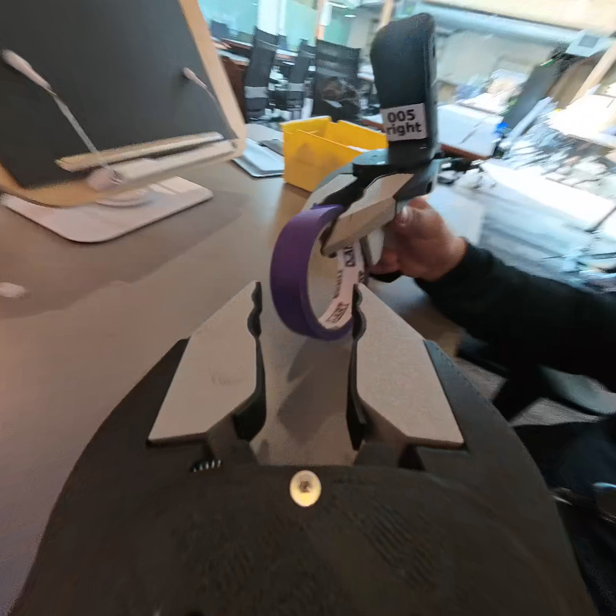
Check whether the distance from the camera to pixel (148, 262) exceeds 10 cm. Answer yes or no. Yes.
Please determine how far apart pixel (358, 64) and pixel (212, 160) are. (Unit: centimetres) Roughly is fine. 247 cm.
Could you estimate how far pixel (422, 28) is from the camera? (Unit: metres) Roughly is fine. 0.17 m.
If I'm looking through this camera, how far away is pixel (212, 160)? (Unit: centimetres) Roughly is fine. 36 cm.
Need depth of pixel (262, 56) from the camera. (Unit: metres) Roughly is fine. 2.24 m.
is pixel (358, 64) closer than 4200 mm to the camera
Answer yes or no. Yes.
